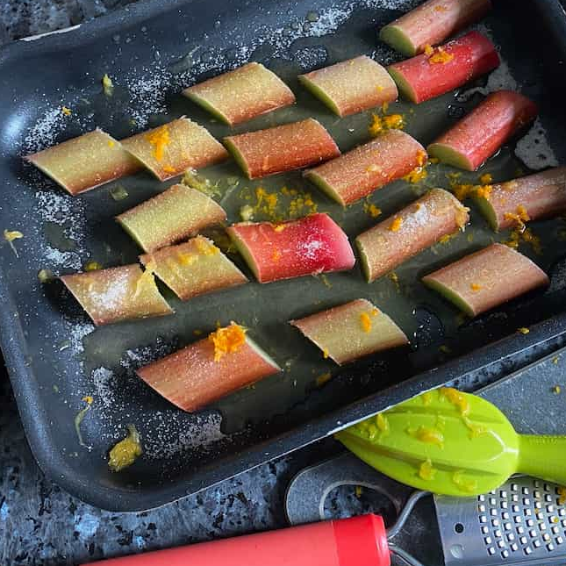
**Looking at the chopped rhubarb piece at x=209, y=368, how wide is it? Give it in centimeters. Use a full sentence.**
Side to side, the width of the chopped rhubarb piece at x=209, y=368 is about 2.3 centimeters.

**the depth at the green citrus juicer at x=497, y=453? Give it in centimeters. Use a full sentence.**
The distance from the camera to the green citrus juicer at x=497, y=453 is 45.2 centimeters.

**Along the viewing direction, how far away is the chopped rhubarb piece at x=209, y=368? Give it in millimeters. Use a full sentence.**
The camera is separated from the chopped rhubarb piece at x=209, y=368 by 451 millimeters.

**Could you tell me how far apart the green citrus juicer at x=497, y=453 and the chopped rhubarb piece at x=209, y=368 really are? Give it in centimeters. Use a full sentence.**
The estimated distance from the chopped rhubarb piece at x=209, y=368 to the green citrus juicer at x=497, y=453 is 11.4 centimeters.

